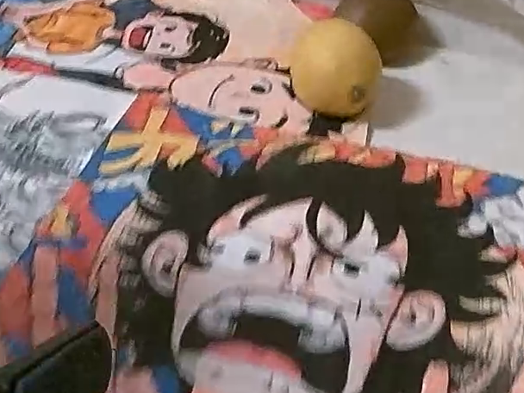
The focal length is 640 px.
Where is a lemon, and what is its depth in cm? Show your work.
Location: (337, 65)
Edge pixels: (320, 113), (350, 23)
Size in the image = sqrt((350 - 320)**2 + (113 - 23)**2) = 95 px
Physical size ~ 5.6 cm
Depth = focal length * physical size / size in the image = 640 * 5.6 / 95 = 37.7 cm
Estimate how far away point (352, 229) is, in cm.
31.0
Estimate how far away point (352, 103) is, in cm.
37.0
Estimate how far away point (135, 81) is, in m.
0.398
